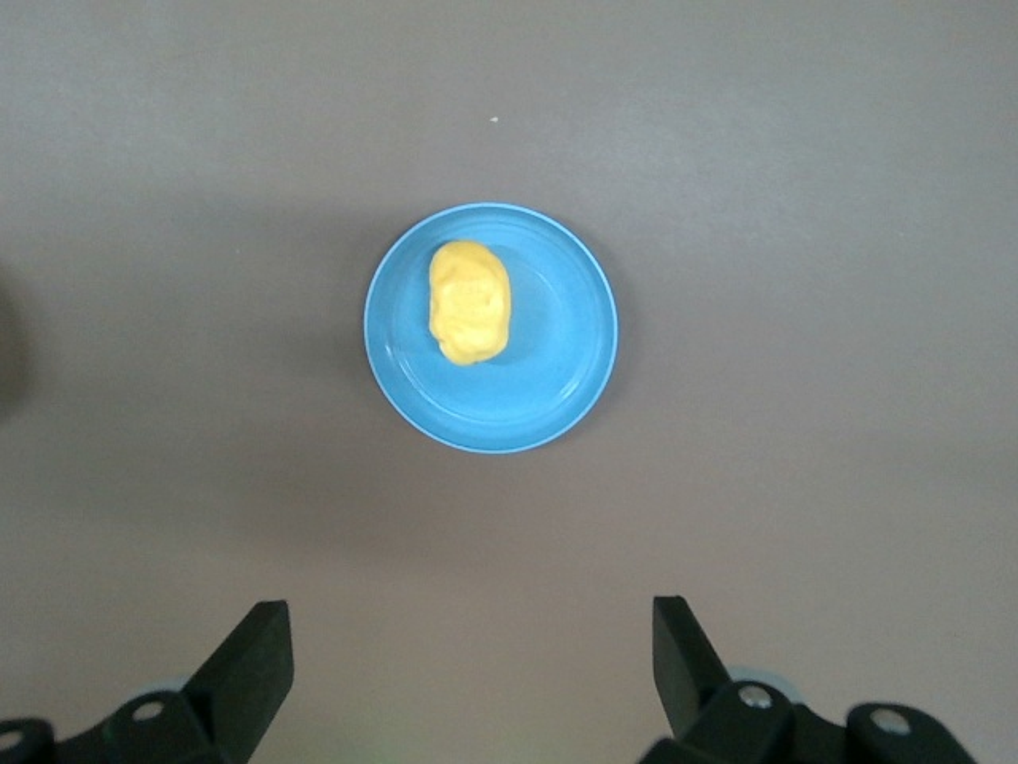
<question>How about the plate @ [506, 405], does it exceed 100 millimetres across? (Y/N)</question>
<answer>Y</answer>
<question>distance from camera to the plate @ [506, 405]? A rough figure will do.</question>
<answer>~505 millimetres</answer>
